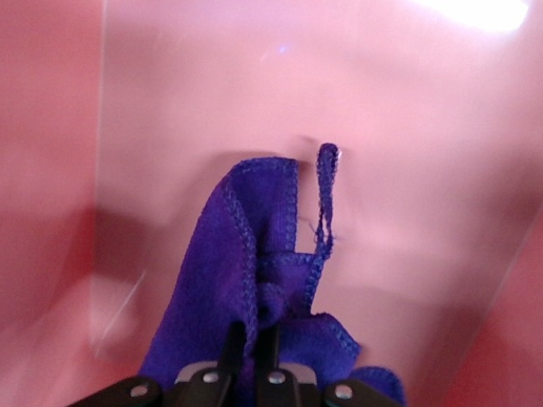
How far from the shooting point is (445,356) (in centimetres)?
23.3

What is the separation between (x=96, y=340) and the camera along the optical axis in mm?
235

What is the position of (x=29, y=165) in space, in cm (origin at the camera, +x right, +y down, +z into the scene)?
(-8.8, -1.4, 14.9)

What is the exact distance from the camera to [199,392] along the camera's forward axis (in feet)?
0.361

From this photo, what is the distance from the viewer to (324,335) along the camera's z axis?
15.7 centimetres

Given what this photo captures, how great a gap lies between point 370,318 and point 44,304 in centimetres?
16.2

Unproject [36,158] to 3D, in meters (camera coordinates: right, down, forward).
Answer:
(-0.087, -0.017, 0.151)

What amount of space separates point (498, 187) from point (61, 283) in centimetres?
21.3

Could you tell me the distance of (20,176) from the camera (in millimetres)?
146

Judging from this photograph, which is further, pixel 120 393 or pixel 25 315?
pixel 25 315

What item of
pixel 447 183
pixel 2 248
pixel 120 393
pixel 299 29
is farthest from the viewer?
pixel 447 183

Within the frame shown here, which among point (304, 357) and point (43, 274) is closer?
point (304, 357)

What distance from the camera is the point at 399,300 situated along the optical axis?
220 millimetres

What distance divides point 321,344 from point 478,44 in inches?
5.56

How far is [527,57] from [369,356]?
17.4cm

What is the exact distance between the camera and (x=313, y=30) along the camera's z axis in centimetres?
16.9

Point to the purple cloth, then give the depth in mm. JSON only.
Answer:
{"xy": [259, 271], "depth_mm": 162}

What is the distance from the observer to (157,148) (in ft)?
0.622
